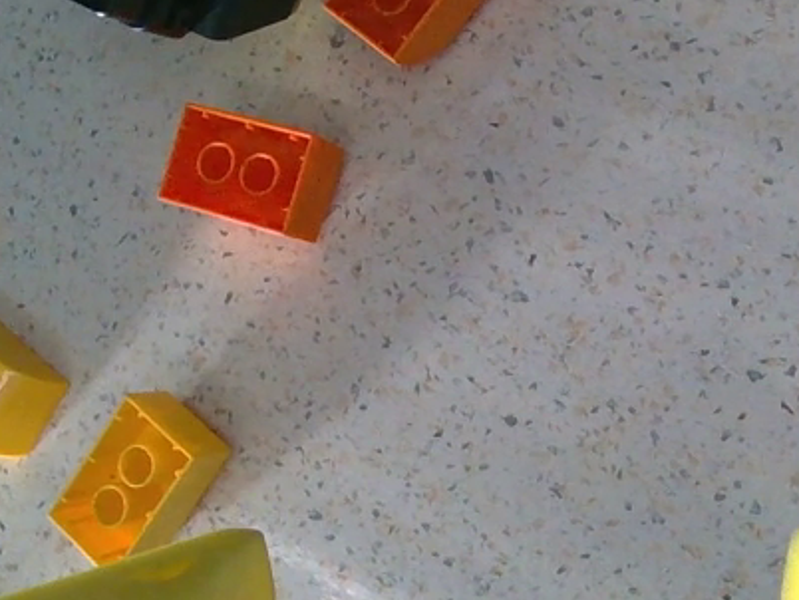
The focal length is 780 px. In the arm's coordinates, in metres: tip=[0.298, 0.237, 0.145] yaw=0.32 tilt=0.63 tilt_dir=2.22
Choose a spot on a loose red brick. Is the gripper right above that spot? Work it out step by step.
Loose red brick: at (249, 167)
Spot straight below the gripper: (633, 459)
Error right in the picture ≈ -0.111 m
Error up in the picture ≈ 0.087 m
Picture right, in the arm's axes = (cos(yaw), sin(yaw)) = (cos(0.32), sin(0.32)) = (0.949, 0.315)
Picture up, in the arm's axes = (-sin(yaw), cos(yaw)) = (-0.315, 0.949)
Move = error right · picture right + error up · picture up = -0.111 · (0.949, 0.315) + 0.087 · (-0.315, 0.949) = (-0.133, 0.048) m
New position = tip + move = (0.298, 0.237) + (-0.133, 0.048) = (0.165, 0.285) m
Length of the move = √((-0.133)² + 0.048²) = 0.141 m
Lined up (within 0.02 m)? 0.141 ≥ 0.02, so no
